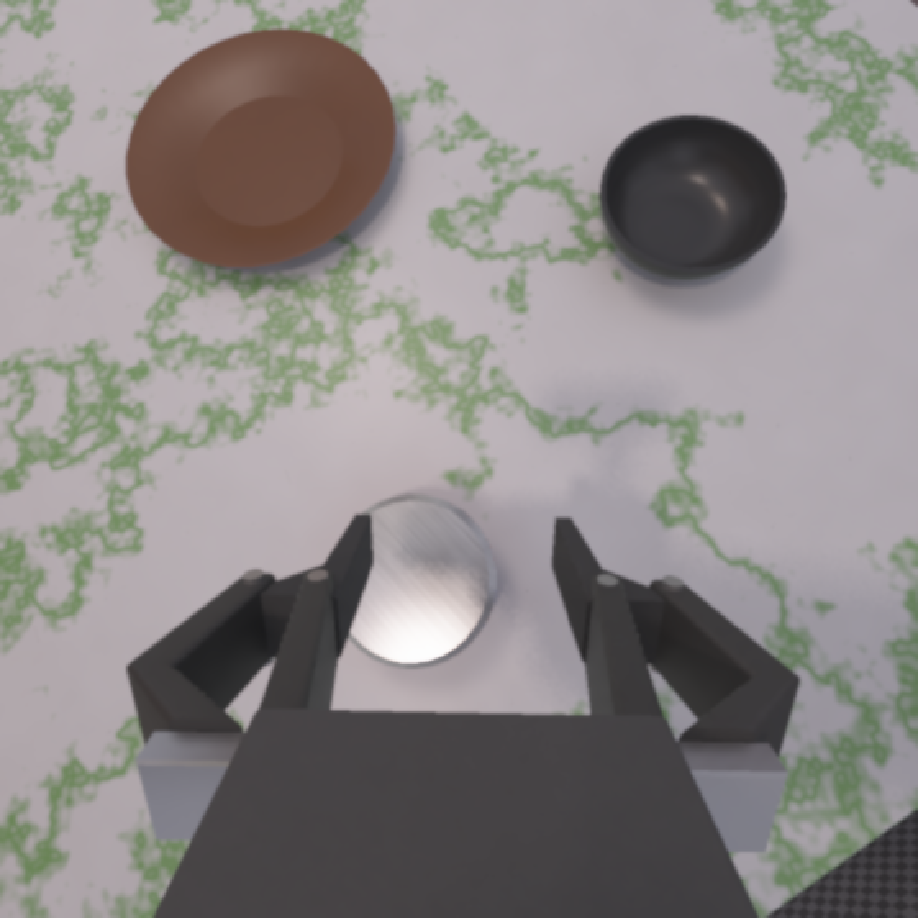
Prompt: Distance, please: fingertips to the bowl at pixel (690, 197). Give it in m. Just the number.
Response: 0.281

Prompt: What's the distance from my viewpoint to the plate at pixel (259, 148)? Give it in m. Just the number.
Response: 0.343

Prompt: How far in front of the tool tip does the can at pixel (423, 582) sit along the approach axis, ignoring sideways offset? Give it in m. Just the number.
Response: 0.072

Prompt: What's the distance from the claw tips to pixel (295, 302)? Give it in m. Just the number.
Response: 0.231

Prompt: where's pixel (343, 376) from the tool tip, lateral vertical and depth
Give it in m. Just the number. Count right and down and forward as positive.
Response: (-0.075, -0.025, 0.166)

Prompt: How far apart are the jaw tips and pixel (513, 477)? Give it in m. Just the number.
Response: 0.134

